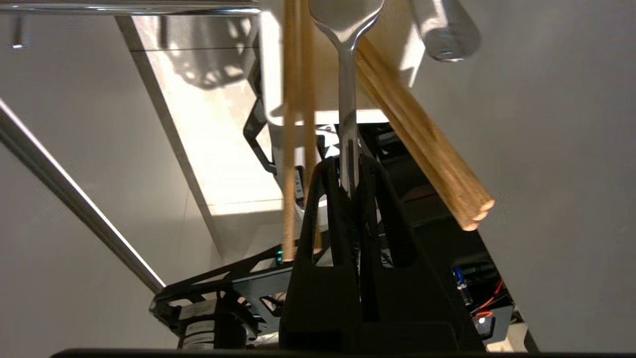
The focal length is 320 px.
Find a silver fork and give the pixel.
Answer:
[348,125]

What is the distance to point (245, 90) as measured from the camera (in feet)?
2.896

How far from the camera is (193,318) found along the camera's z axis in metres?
0.404

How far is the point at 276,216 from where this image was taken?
1.424 metres

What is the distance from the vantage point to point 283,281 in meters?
0.403
